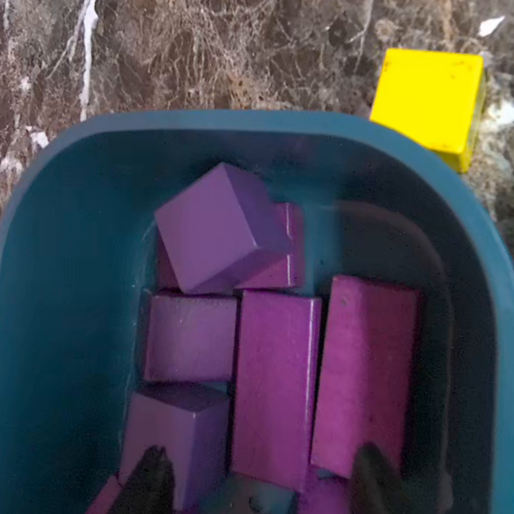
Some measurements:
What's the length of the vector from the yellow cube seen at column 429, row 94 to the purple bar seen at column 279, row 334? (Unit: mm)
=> 91 mm
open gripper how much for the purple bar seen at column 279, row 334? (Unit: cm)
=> 2.9 cm
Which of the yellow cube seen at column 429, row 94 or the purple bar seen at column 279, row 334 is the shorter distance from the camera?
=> The yellow cube
